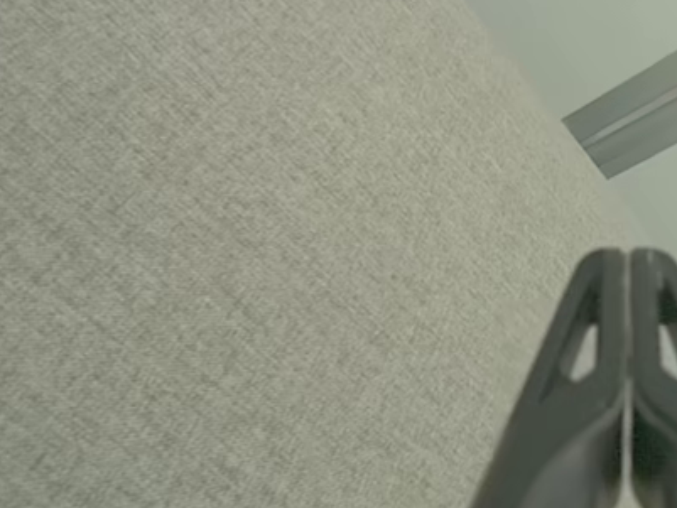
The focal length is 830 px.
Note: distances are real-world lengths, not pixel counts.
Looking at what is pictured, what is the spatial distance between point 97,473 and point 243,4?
15.6 centimetres

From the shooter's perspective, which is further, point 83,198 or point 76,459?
point 83,198

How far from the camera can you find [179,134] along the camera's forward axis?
9.27 inches

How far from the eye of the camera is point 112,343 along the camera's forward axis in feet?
0.652

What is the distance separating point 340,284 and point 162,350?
0.060 metres

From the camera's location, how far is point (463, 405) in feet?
0.854

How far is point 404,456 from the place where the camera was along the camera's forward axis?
9.32 inches

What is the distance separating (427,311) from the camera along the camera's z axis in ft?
0.885

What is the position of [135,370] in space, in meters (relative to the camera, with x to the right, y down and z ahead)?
(-0.041, 0.025, 0.199)

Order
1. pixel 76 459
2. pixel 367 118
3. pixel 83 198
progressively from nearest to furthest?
1. pixel 76 459
2. pixel 83 198
3. pixel 367 118

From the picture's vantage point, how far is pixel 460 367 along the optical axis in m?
0.268

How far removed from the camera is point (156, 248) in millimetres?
215

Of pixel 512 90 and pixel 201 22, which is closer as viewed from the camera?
pixel 201 22

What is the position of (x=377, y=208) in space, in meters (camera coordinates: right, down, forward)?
(0.013, -0.015, 0.277)

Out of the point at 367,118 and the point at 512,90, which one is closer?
the point at 367,118

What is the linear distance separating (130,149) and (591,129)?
0.601m

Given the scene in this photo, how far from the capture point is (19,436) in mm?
180

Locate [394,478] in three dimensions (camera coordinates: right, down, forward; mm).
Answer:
(15, 61, 231)

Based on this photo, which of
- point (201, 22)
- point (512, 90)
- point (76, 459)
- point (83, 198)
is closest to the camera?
point (76, 459)

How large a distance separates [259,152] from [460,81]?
0.137 m

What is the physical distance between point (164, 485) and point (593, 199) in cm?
28.0

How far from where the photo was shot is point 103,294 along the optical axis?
0.203 meters

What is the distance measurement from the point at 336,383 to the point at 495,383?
67 millimetres
